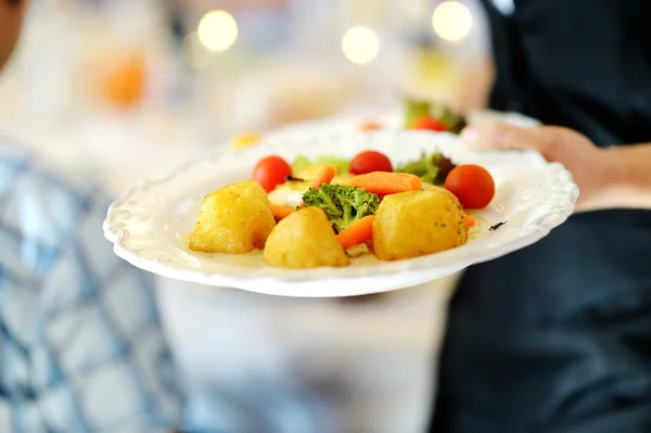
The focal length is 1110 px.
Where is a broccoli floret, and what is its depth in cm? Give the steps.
Pixel: (342, 203)
Edge pixels: (303, 198), (377, 208)
Size in the image = √((377 - 303)² + (208 - 198)²) = 75 px
Physical size ≈ 4.3 cm
Distance = focal length × physical size / size in the image = 1110 × 4.3 / 75 = 63.6 cm
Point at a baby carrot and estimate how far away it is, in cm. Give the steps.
Pixel: (386, 182)
Edge pixels: (350, 182), (420, 182)
Size in the image = 420 - 350 = 70 px
Physical size ≈ 4.2 cm
Distance = focal length × physical size / size in the image = 1110 × 4.2 / 70 = 66.6 cm
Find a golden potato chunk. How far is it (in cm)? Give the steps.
Pixel: (418, 224)
Edge pixels: (373, 236), (462, 213)
Size in the image = √((462 - 373)² + (236 - 213)²) = 92 px
Physical size ≈ 5.1 cm
Distance = focal length × physical size / size in the image = 1110 × 5.1 / 92 = 61.5 cm
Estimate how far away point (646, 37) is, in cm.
93.2
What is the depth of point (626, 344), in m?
0.949
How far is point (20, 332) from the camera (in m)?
0.969
